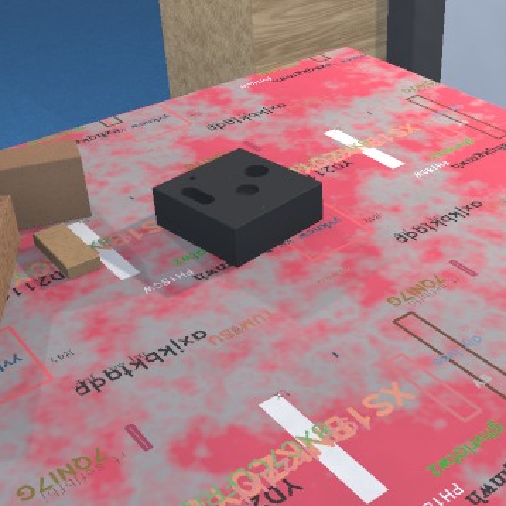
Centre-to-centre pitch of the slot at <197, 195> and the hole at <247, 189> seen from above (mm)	38
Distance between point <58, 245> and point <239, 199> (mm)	140
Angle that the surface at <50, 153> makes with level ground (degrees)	1
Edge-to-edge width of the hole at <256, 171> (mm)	21
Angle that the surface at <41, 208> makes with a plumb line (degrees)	0
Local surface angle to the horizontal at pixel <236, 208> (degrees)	0
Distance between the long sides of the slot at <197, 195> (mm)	13
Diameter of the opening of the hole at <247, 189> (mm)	19
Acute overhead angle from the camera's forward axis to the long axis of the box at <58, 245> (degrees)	33
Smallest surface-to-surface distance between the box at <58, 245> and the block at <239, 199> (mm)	63
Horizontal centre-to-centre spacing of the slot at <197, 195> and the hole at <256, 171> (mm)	58
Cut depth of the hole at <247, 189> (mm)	5
